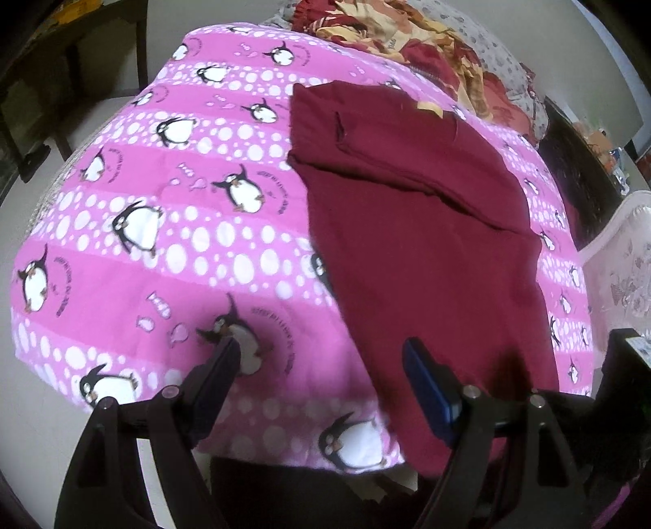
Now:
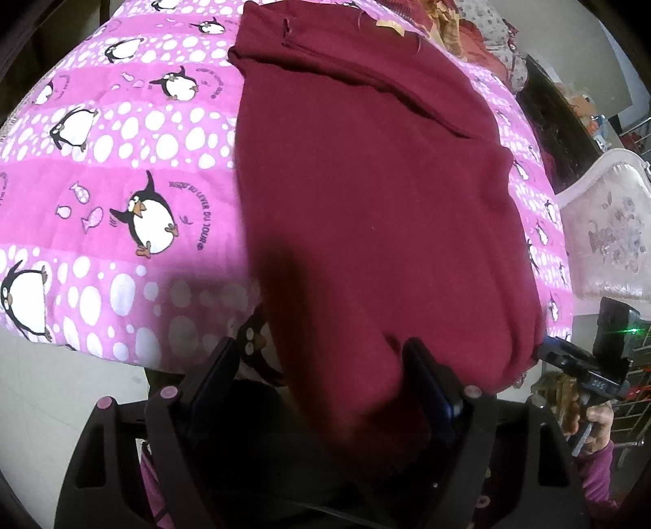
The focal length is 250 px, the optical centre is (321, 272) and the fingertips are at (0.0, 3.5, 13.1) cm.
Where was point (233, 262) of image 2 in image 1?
[314, 384]
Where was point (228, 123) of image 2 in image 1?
[299, 248]
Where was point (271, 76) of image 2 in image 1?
[331, 187]
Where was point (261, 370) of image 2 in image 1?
[336, 464]
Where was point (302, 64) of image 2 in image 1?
[358, 172]
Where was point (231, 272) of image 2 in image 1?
[313, 392]
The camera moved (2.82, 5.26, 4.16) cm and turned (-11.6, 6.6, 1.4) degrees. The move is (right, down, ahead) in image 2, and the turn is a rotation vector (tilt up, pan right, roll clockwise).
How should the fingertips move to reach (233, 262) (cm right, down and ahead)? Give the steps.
Match in image 1: (314, 384)
Lens distortion: too large to triangulate
Estimated depth ≈ 14.2 cm
Right of the camera ≈ -5.2 cm
Down from the camera ≈ -0.6 cm
Offset = (right, down, depth) − fingertips = (-5.2, -0.6, 14.2) − (0.0, 3.5, 13.1) = (-5.2, -4.1, 1.1) cm
Between the fingers? no
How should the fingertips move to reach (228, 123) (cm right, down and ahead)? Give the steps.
Match in image 1: (299, 248)
Lens distortion: too large to triangulate
Estimated depth ≈ 16.1 cm
Right of the camera ≈ -7.3 cm
Down from the camera ≈ -11.6 cm
Offset = (right, down, depth) − fingertips = (-7.3, -11.6, 16.1) − (0.0, 3.5, 13.1) = (-7.3, -15.1, 3.0) cm
Between the fingers? no
